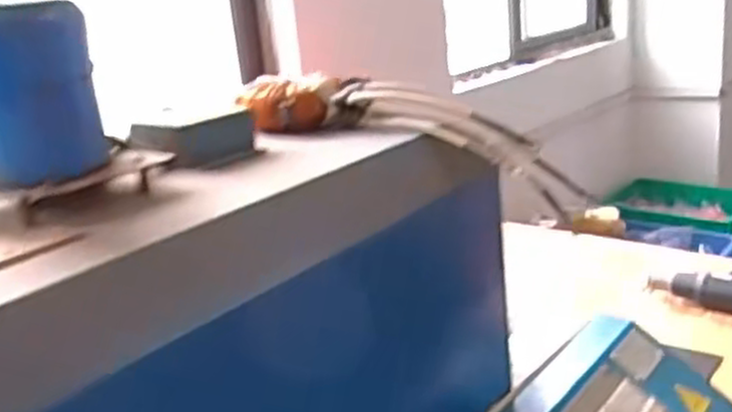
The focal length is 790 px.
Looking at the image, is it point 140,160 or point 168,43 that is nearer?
point 140,160

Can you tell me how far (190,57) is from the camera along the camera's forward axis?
6.385ft

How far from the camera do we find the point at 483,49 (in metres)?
2.90

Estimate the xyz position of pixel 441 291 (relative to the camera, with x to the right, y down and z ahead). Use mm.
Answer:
(81, 92, 843)

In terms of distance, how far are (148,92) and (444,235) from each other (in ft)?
3.93

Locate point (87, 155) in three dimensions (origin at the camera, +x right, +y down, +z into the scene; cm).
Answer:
(-23.5, -4.2, 67.2)

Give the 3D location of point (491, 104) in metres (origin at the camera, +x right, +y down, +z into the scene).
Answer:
(0.426, -0.343, 2.648)

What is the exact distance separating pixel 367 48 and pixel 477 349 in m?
1.65

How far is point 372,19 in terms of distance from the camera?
2366 mm

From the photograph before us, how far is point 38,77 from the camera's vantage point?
2.043 ft

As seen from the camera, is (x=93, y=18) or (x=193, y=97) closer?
(x=93, y=18)

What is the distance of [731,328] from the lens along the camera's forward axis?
1485 millimetres

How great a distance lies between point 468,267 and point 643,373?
28.9 centimetres

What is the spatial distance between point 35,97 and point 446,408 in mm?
526

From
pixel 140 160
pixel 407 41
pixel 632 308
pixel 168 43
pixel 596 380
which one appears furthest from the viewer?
pixel 407 41

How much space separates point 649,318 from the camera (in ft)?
5.41

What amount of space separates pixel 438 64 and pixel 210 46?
32.49 inches

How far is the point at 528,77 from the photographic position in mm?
2877

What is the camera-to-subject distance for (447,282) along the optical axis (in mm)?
840

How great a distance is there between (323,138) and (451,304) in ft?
0.74

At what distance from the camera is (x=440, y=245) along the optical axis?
0.84 meters

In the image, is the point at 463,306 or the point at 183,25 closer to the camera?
the point at 463,306

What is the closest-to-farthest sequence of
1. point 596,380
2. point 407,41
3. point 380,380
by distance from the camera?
point 380,380 → point 596,380 → point 407,41
